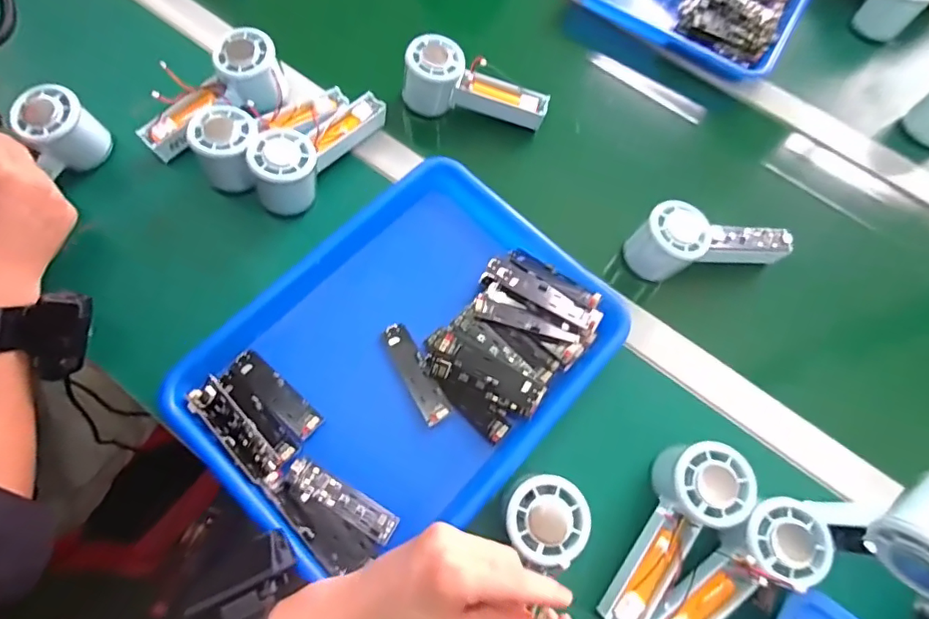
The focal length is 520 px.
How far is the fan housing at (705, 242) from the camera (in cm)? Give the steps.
Edges: (622, 259), (789, 232)
Actual size: about 15.9 cm
Size in the image = sqrt((789 - 622)^2 + (259 - 232)^2) = 169 px
Distance = focal length * actual size / size in the image = 520 * 15.9 / 169 = 48.9 cm
